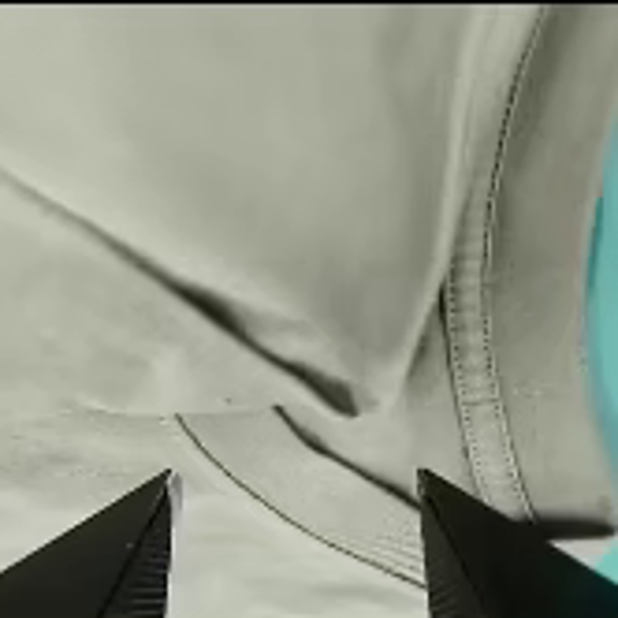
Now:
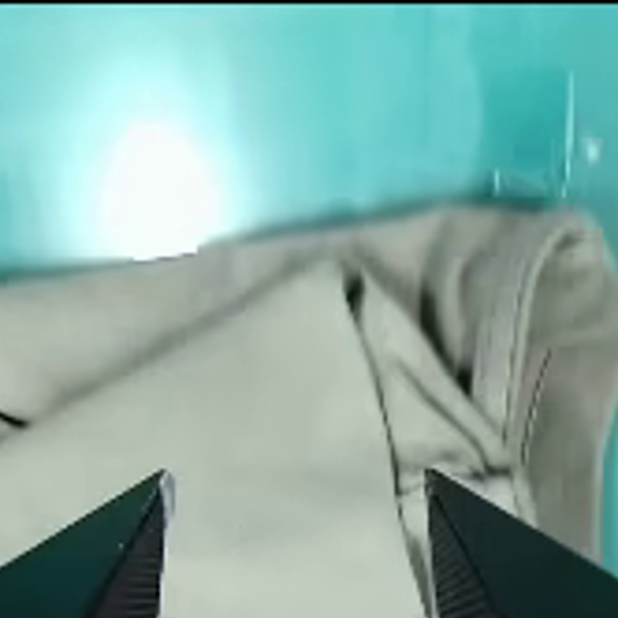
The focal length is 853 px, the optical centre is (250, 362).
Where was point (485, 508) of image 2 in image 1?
on the gripper
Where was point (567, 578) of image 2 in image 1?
on the gripper
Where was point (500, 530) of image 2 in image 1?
on the gripper
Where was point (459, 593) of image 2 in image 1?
on the gripper
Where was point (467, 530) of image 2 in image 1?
on the gripper
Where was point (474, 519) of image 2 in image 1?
on the gripper
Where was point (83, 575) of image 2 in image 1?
on the gripper
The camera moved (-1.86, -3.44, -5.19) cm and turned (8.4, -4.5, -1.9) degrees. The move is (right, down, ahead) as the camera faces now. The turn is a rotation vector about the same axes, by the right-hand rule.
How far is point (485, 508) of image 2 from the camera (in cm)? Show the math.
Same point in image 1: it moves with the camera, so can't triangulate
Estimated depth ≈ 14.6 cm
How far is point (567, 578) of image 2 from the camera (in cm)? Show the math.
Same point in image 1: it moves with the camera, so can't triangulate
Estimated depth ≈ 11.7 cm
